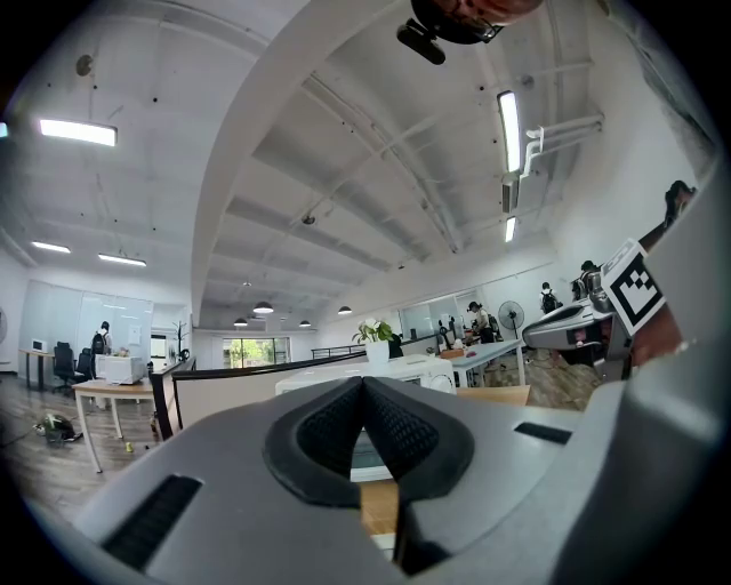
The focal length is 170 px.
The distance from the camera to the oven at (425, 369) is 355 mm.
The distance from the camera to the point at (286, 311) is 5904 mm.
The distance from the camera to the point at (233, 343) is 4798 mm.
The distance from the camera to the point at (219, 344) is 4663 mm.
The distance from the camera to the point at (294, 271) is 5029 mm.
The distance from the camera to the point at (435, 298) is 5517 mm.
